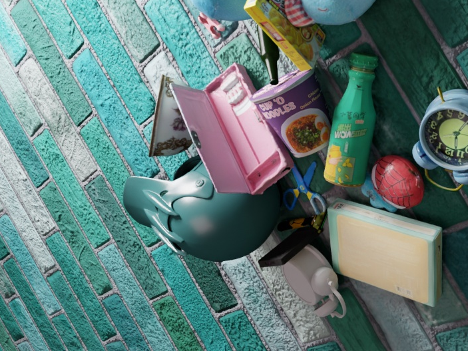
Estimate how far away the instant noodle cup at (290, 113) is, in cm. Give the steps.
Edge pixels: (282, 77), (321, 150)
Actual size ~ 13.6 cm
Size in the image = sqrt((321 - 282)**2 + (150 - 77)**2) = 83 px
Focal length ~ 610 px
Depth = focal length * actual size / size in the image = 610 * 13.6 / 83 = 100.0 cm
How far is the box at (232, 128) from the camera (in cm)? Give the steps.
Edge pixels: (207, 84), (262, 193)
Actual size ~ 20.7 cm
Size in the image = sqrt((262 - 207)**2 + (193 - 84)**2) = 122 px
Depth = focal length * actual size / size in the image = 610 * 20.7 / 122 = 103.5 cm
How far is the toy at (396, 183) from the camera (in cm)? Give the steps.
Edge pixels: (361, 187), (424, 186)
Actual size ~ 10.2 cm
Size in the image = sqrt((424 - 361)**2 + (187 - 186)**2) = 63 px
Depth = focal length * actual size / size in the image = 610 * 10.2 / 63 = 98.8 cm
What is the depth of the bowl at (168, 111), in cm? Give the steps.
Edge pixels: (171, 77), (159, 156)
Actual size ~ 15.2 cm
Size in the image = sqrt((171 - 159)**2 + (156 - 77)**2) = 80 px
Depth = focal length * actual size / size in the image = 610 * 15.2 / 80 = 115.9 cm
